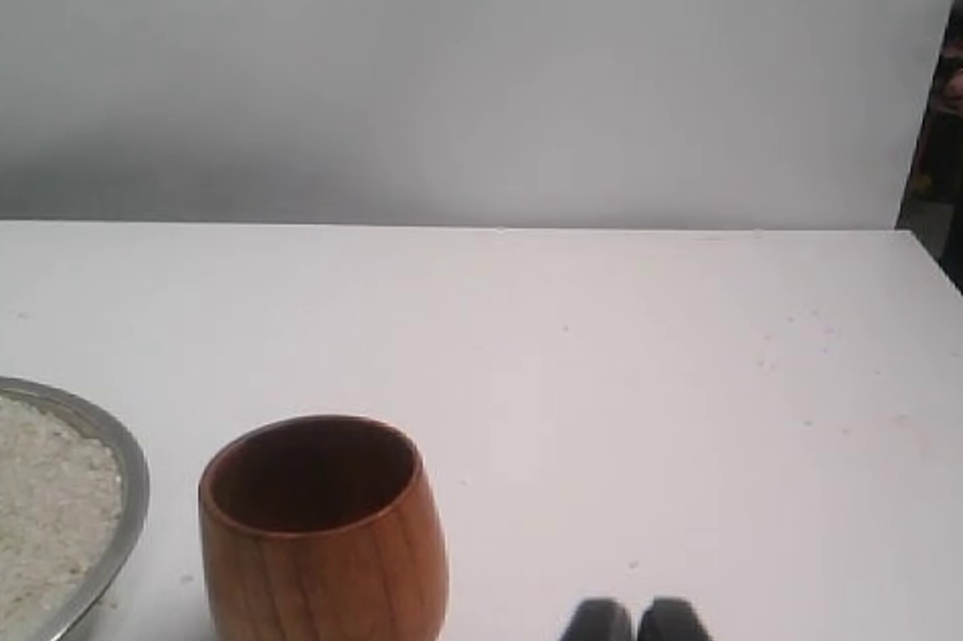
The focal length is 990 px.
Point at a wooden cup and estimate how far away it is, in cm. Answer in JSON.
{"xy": [318, 514], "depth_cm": 35.8}
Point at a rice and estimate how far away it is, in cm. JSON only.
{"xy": [47, 484], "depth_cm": 38.5}
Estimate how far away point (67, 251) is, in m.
0.620
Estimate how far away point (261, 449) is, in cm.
33.0
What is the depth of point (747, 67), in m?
0.658
